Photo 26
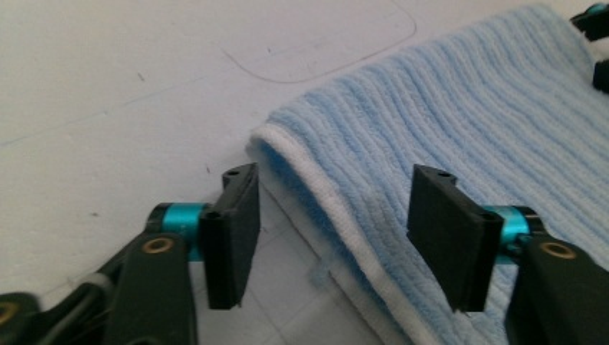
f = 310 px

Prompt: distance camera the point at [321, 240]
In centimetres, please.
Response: 11.0 cm.

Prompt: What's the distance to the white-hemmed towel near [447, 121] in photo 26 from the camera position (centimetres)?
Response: 14.3 cm.

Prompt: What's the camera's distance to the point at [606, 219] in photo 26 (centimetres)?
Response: 13.8 cm.

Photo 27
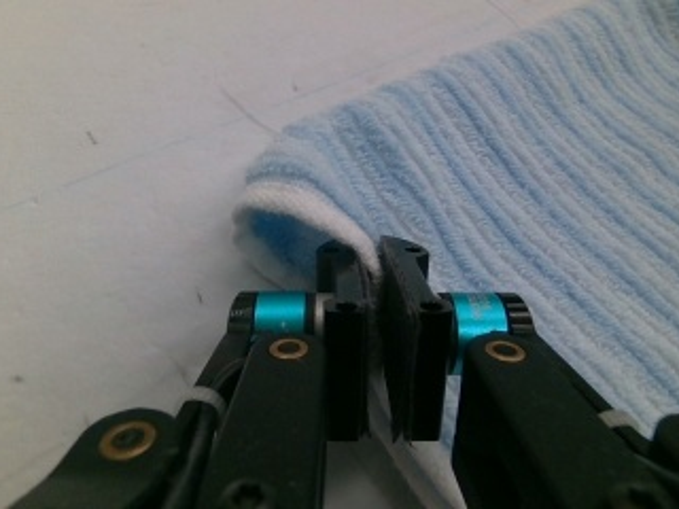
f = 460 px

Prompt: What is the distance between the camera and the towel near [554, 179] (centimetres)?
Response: 14.9 cm.

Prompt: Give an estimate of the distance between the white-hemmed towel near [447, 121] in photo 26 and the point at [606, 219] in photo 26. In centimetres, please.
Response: 8.3 cm.

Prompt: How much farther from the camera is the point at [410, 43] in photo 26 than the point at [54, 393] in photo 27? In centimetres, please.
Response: 11.8 cm.

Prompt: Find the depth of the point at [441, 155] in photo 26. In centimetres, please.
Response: 12.7 cm.

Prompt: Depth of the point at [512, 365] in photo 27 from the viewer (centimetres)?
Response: 6.7 cm.

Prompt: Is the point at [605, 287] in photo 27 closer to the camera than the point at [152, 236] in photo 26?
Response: No.

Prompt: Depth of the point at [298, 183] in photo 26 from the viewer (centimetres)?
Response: 9.8 cm.

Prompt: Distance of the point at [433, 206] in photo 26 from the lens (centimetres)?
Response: 8.3 cm.

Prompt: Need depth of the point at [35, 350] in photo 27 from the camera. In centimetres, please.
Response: 9.0 cm.

